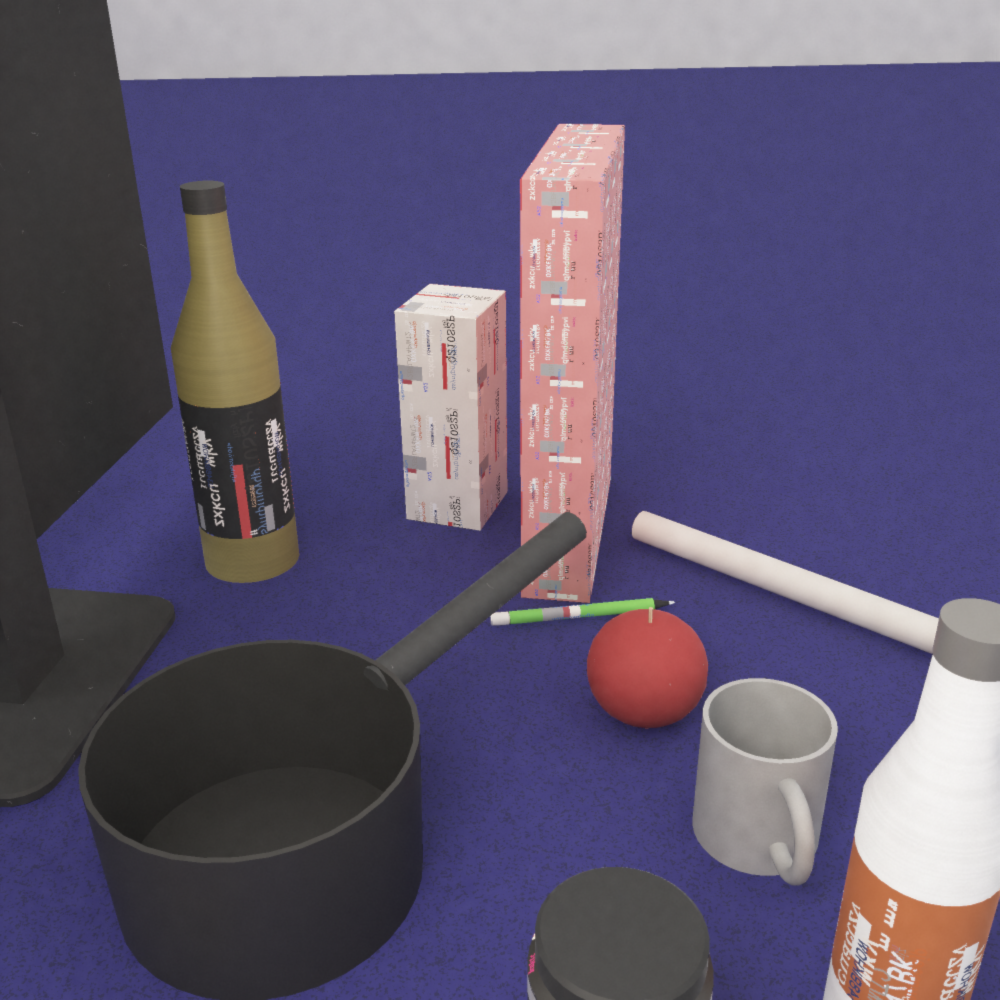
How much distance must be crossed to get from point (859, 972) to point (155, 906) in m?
0.318

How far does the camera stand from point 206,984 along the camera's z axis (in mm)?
530

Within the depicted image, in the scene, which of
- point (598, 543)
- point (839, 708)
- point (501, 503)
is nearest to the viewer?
point (839, 708)

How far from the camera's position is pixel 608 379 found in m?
0.880

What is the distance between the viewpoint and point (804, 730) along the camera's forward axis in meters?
0.621

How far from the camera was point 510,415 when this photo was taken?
3.785 feet

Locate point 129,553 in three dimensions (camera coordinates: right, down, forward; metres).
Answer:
(-0.307, 0.044, 0.911)

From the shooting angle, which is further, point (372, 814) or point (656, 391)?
point (656, 391)

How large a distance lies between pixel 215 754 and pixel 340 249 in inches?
47.90

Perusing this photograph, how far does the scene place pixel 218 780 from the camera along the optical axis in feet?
2.169

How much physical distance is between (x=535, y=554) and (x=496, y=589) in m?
0.037

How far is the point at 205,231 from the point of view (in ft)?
2.498

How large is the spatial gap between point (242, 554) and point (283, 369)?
0.467 meters

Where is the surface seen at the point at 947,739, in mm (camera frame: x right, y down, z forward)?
(170, 91, 418)

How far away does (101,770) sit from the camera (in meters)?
0.570

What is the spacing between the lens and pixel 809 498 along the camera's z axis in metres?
0.984

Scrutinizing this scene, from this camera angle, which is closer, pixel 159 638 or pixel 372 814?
pixel 372 814
